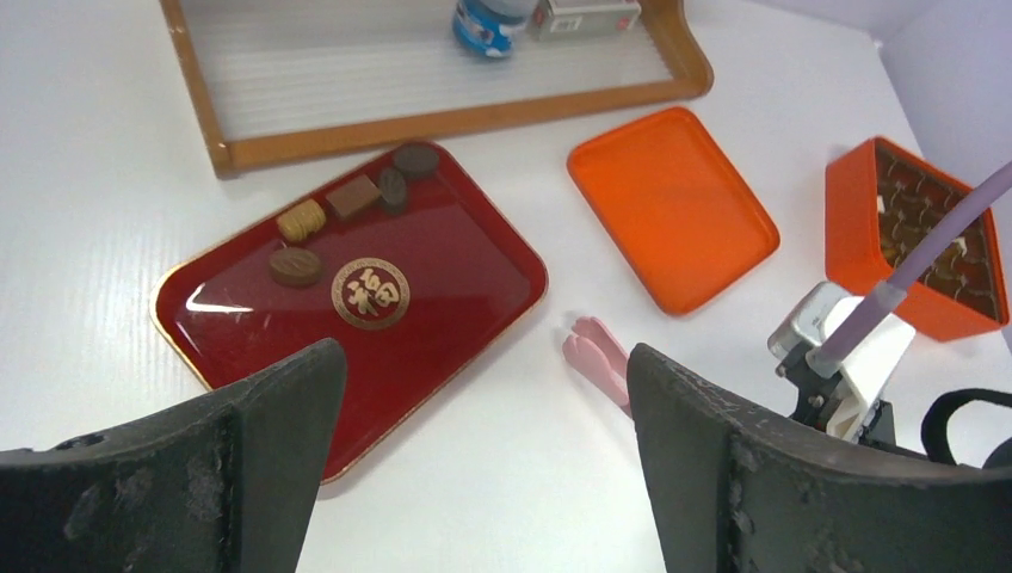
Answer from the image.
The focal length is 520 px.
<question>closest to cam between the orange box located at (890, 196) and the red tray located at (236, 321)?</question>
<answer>The red tray.</answer>
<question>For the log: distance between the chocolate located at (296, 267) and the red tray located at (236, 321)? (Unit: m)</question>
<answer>0.052 m.</answer>
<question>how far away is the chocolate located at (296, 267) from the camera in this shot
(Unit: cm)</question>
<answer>35.3 cm.</answer>
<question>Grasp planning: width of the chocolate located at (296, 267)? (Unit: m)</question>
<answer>0.034 m.</answer>
